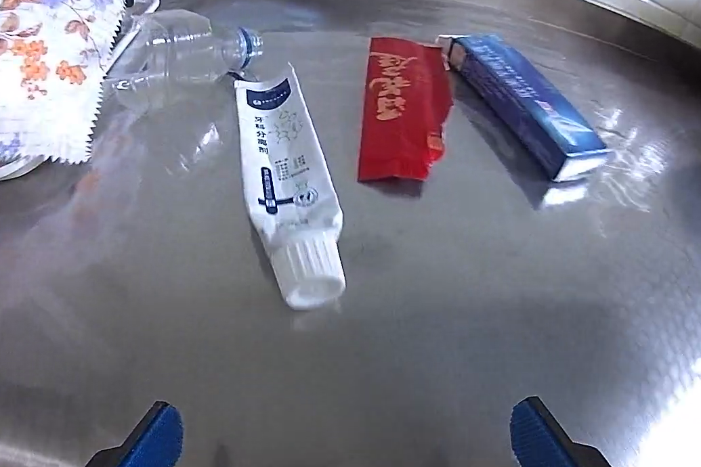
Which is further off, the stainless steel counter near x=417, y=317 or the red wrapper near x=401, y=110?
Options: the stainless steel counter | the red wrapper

the red wrapper

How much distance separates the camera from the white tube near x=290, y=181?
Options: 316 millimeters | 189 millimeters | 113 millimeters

189 millimeters

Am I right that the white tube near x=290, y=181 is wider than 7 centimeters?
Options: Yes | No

No

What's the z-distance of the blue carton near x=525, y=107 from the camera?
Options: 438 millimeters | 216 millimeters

216 millimeters

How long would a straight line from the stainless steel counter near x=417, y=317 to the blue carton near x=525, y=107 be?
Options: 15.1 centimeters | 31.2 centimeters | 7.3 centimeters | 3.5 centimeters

15.1 centimeters

